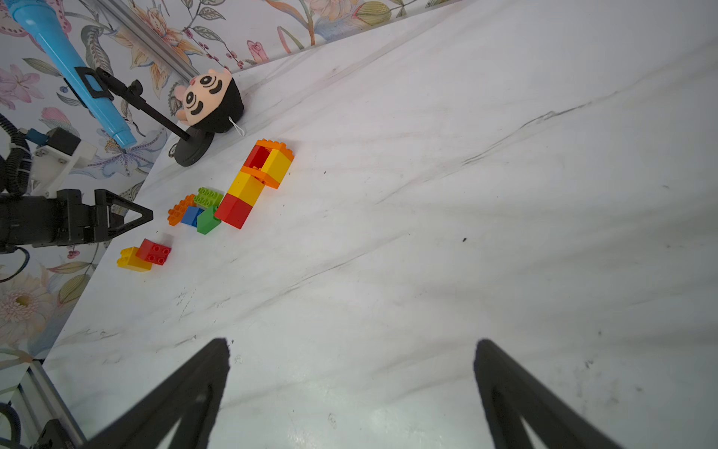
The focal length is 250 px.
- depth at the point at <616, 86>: 24 cm
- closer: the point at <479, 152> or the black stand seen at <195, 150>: the point at <479, 152>
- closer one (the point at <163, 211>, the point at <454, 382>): the point at <454, 382>
